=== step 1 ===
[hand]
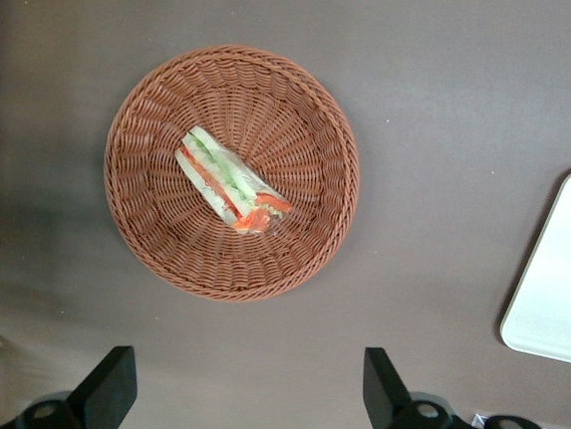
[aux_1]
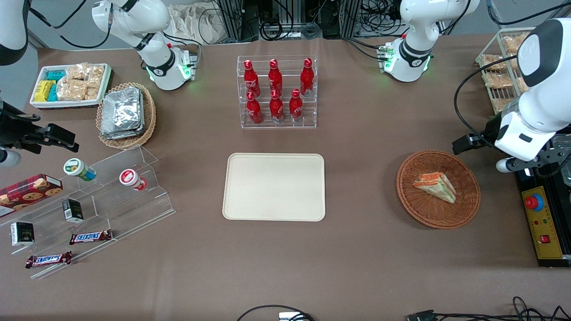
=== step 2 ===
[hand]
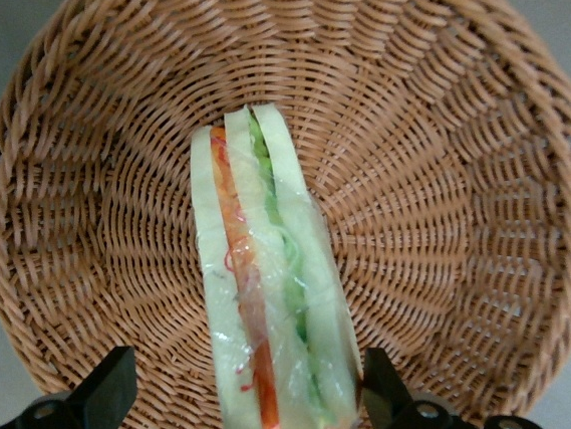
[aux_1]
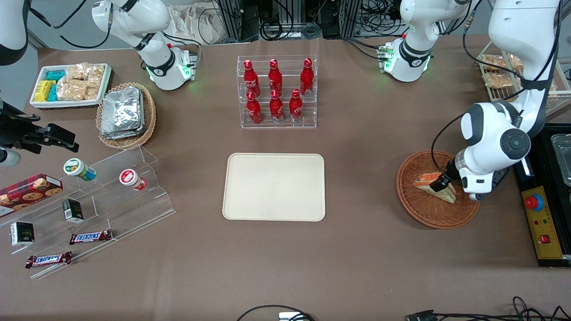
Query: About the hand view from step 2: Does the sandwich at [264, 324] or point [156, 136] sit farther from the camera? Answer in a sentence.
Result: Point [156, 136] is farther.
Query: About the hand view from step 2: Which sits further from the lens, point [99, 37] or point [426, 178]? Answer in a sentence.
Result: Point [426, 178] is deeper.
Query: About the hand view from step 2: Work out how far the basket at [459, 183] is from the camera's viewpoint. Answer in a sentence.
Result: The basket at [459, 183] sits about 21.4 cm away.
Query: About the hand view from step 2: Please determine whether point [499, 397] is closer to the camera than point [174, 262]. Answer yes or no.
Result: yes
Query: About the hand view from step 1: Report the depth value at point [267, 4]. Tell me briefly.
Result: About 45.4 cm.
